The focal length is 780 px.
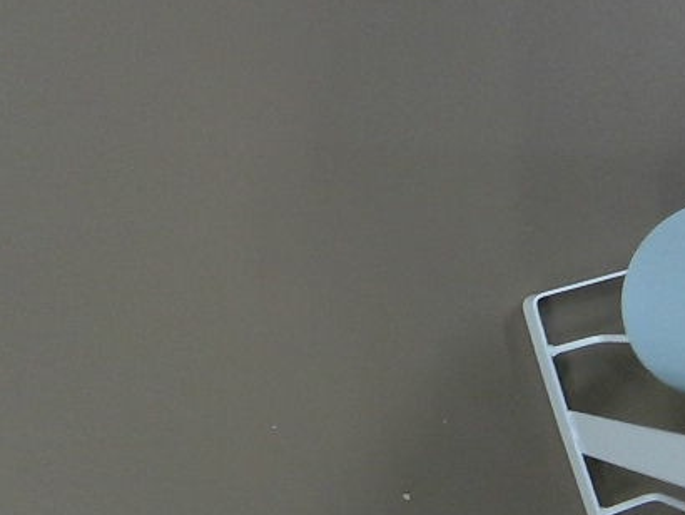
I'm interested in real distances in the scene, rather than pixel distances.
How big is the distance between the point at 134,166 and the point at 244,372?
0.350 feet

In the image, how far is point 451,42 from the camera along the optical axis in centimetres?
37.7

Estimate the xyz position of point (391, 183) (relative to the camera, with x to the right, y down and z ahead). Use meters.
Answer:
(0.023, -0.035, 0.367)

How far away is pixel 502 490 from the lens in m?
0.358

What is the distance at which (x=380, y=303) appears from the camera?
360mm

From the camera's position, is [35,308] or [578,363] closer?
[35,308]

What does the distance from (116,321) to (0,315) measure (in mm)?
51

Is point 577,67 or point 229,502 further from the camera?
point 577,67

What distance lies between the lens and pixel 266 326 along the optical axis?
1.160ft

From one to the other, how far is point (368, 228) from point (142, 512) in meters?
0.164

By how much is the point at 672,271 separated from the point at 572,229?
94 mm

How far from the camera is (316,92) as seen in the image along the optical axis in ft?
1.205

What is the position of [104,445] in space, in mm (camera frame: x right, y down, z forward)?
(-106, 84, 340)

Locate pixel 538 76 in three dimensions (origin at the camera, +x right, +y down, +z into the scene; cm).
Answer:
(9.3, -8.6, 38.0)

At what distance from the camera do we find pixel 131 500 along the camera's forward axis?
1.112 feet

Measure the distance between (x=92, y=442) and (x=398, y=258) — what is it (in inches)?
6.37

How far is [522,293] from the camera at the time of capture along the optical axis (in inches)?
14.49

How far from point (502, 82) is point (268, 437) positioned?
0.655ft

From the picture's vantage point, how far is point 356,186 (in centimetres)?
36.5

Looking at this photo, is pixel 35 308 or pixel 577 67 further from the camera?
pixel 577 67

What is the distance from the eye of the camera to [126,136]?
13.99 inches
